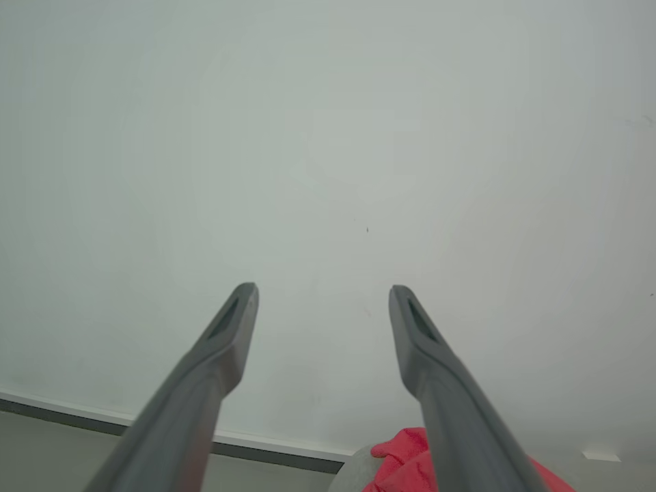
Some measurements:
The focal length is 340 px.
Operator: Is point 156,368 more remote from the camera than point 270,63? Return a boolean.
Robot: true
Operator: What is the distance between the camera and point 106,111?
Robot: 24.2 inches
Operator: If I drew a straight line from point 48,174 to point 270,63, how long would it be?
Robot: 19.2 inches
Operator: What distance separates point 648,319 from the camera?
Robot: 23.7 inches
